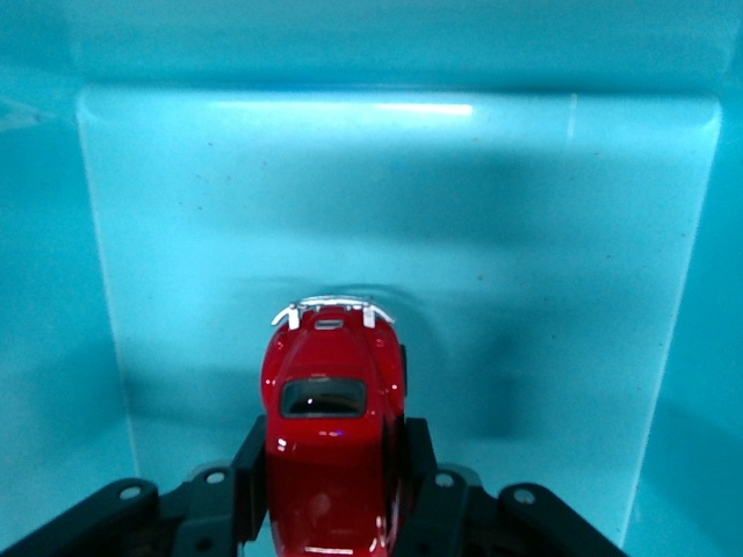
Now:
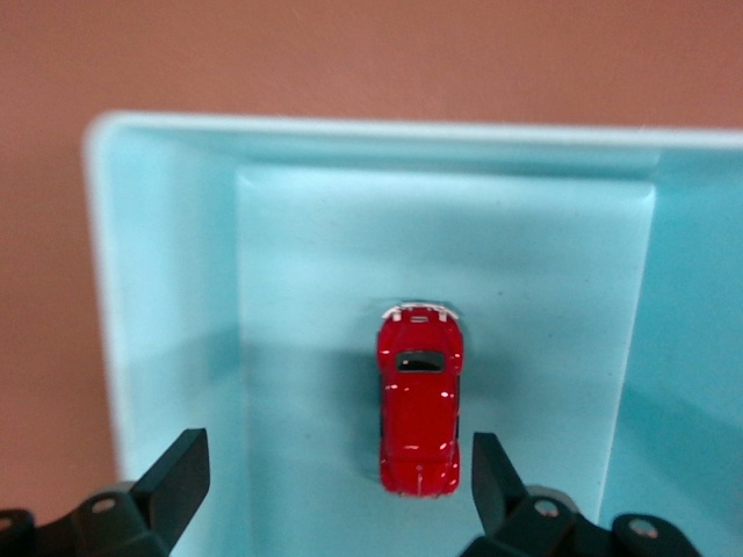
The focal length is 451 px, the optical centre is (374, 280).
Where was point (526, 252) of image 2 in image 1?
[519, 215]
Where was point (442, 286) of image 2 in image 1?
[396, 268]
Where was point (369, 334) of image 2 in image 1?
hidden
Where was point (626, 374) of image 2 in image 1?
[661, 388]
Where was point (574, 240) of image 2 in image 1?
[591, 196]
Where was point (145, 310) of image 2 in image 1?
out of view
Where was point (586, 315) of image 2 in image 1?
[607, 306]
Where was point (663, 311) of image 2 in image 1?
[730, 303]
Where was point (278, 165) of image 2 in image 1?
[135, 89]
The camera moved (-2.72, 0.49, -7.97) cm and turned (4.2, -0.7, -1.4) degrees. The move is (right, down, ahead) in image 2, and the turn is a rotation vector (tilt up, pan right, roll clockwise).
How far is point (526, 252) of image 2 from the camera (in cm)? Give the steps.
In image 1: (519, 215)
Lens distortion: small
Without the rotation = (519, 215) rotated by (-4.2, 0.7, 1.4) degrees = (525, 252)
Shift in x = 525 − 526 = -1 px, too small to triangulate
Estimated depth ≈ 23.9 cm
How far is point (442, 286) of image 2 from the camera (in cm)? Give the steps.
In image 1: (396, 268)
Lens distortion: small
Without the rotation = (396, 268) rotated by (-4.2, 0.7, 1.4) degrees = (401, 302)
Shift in x = 401 − 442 = -41 px
Pixels from centre = 401 − 374 = 27 px
Depth = (focal length × move right − pixels from centre × move ahead) / shift = (451 × (-2.72) − 27 × (-7.97)) / (-41) = (-1226.72 − (-215.19)) / (-41) = -1011.53 / (-41) = 24.7 cm
